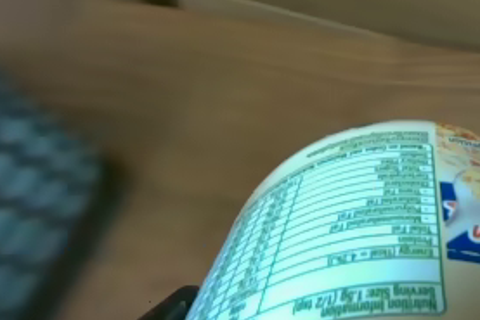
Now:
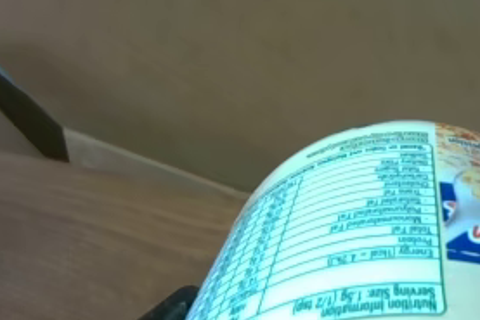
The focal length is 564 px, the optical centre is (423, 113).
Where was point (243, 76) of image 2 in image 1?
out of view
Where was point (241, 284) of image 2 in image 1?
on the gripper
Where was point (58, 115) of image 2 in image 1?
out of view
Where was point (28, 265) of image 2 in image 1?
[220, 96]
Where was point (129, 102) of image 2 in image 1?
out of view
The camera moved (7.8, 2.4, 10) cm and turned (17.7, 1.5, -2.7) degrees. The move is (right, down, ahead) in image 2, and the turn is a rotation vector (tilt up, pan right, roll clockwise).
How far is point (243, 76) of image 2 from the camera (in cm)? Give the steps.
Same point in image 1: out of view, so can't triangulate
Depth ≈ 31.2 cm
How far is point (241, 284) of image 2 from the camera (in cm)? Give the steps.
Same point in image 1: it moves with the camera, so can't triangulate
Depth ≈ 6.6 cm
